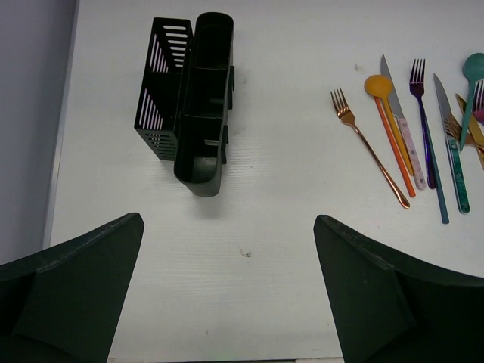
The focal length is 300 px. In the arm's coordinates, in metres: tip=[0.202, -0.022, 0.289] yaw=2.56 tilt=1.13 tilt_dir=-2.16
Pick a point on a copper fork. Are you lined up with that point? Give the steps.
Copper fork: pixel (340, 103)
Where the gripper would land if it went straight down: (231, 245)
Offset right in the picture ≈ 0.171 m
Offset up in the picture ≈ 0.222 m
Picture right, in the arm's axes = (cos(yaw), sin(yaw)) = (cos(2.56), sin(2.56)) = (-0.836, 0.549)
Picture up, in the arm's axes = (-sin(yaw), cos(yaw)) = (-0.549, -0.836)
Move = offset right × picture right + offset up × picture up = 0.171 × (-0.836, 0.549) + 0.222 × (-0.549, -0.836) = (-0.265, -0.092) m
Goal = tip + move = (0.202, -0.022) + (-0.265, -0.092) = (-0.063, -0.114) m
Length of the move = √((-0.265)² + (-0.092)²) = 0.281 m
Lined up (within 0.02 m)? 0.281 ≥ 0.02, so no
